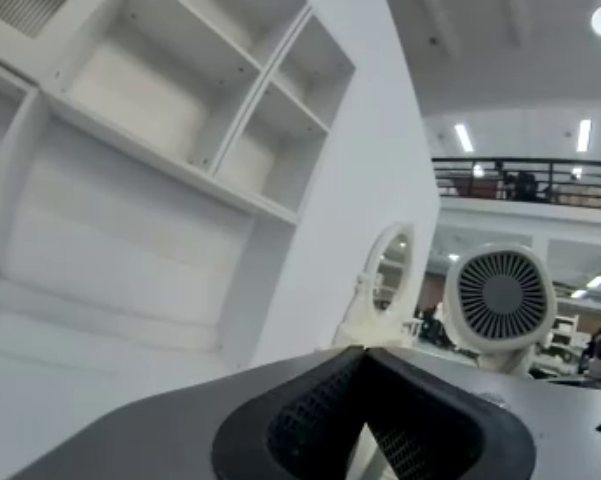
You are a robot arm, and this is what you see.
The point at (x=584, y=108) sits 2.502 meters from the camera.
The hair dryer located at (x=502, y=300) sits 0.128 meters from the camera.
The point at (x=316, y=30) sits 0.736 meters from the camera.
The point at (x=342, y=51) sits 0.791 meters from the camera.
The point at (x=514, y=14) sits 2.578 meters from the camera.
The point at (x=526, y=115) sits 3.408 meters from the camera.
